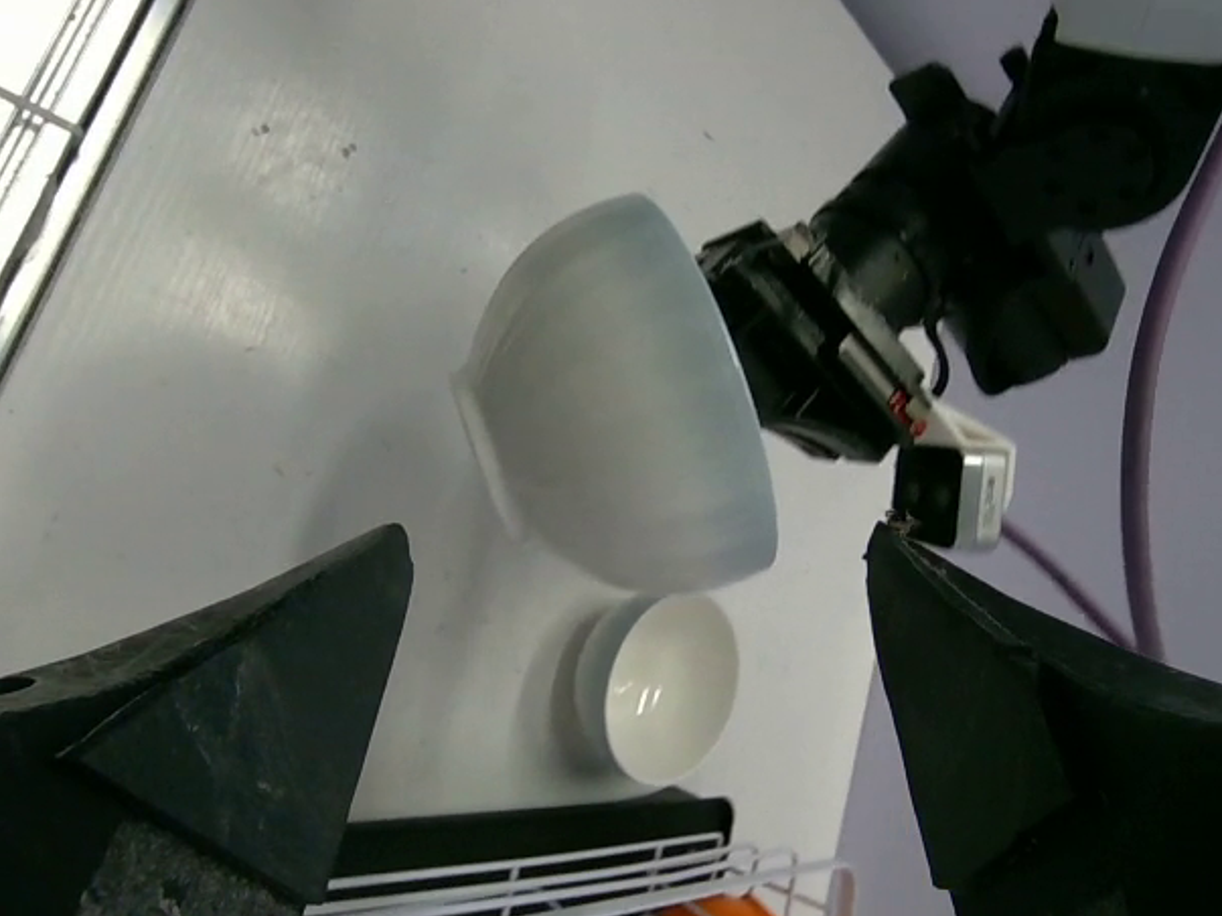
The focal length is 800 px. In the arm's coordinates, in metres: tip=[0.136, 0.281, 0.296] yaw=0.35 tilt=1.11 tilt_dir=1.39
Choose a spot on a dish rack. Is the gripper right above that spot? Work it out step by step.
Dish rack: pixel (598, 892)
Where the gripper would land: (203, 492)
Gap right in the picture: about 0.184 m
Gap up in the picture: about -0.228 m
Picture right, in the arm's axes = (cos(yaw), sin(yaw)) = (cos(0.35), sin(0.35)) = (0.939, 0.343)
Picture up, in the arm's axes = (-sin(yaw), cos(yaw)) = (-0.343, 0.939)
Move = gap right * picture right + gap up * picture up = 0.184 * (0.939, 0.343) + (-0.228) * (-0.343, 0.939) = (0.251, -0.151) m
Target = tip + move = (0.136, 0.281) + (0.251, -0.151) = (0.387, 0.130) m
Length of the move = sqrt(0.251^2 + (-0.151)^2) = 0.293 m
Lined up (within 0.02 m)? 0.293 >= 0.02, so no
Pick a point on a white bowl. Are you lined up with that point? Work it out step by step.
White bowl: pixel (657, 673)
Where the gripper would land: (203, 492)
Gap right in the picture: about 0.271 m
Gap up in the picture: about -0.131 m
Picture right, in the arm's axes = (cos(yaw), sin(yaw)) = (cos(0.35), sin(0.35)) = (0.939, 0.343)
Picture up, in the arm's axes = (-sin(yaw), cos(yaw)) = (-0.343, 0.939)
Move = gap right * picture right + gap up * picture up = 0.271 * (0.939, 0.343) + (-0.131) * (-0.343, 0.939) = (0.299, -0.030) m
Target = tip + move = (0.136, 0.281) + (0.299, -0.030) = (0.435, 0.251) m
Length of the move = sqrt(0.299^2 + (-0.030)^2) = 0.301 m
Lined up (within 0.02 m)? 0.301 >= 0.02, so no
